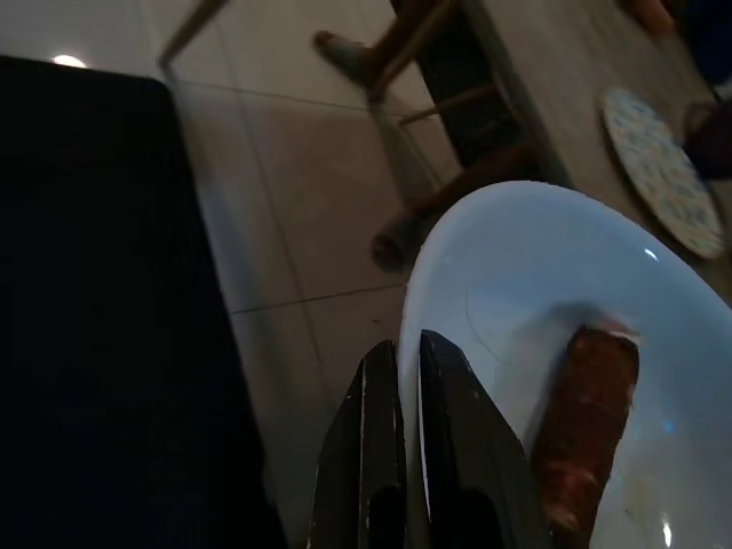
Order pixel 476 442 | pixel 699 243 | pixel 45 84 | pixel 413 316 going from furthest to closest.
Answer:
pixel 45 84
pixel 699 243
pixel 413 316
pixel 476 442

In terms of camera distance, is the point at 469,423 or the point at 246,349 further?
the point at 246,349

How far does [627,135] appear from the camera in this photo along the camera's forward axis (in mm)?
475

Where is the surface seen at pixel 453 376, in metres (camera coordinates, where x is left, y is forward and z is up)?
(-0.016, 0.083, -0.020)

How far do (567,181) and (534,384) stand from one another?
0.293 meters

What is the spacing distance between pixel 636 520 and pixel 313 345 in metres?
0.861

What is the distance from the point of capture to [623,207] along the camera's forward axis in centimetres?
42.9

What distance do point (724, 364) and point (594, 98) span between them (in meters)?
0.432

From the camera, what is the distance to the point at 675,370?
0.161m

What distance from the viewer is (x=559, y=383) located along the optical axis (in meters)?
0.151

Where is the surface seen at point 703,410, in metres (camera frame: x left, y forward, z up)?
(-0.115, 0.155, -0.048)

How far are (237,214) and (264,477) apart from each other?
531 mm

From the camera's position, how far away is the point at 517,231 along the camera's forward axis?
144 millimetres

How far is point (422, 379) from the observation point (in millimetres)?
89

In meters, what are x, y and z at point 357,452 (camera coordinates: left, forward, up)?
(0.001, 0.072, -0.029)

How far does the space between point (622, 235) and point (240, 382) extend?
0.808 meters

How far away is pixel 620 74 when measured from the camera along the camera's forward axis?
0.592 metres

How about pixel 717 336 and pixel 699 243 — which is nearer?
pixel 717 336

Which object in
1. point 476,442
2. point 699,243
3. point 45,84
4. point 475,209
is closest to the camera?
point 476,442

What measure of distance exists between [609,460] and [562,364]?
3.5cm

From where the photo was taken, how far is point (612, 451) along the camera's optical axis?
13.3 centimetres

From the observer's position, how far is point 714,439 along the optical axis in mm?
150
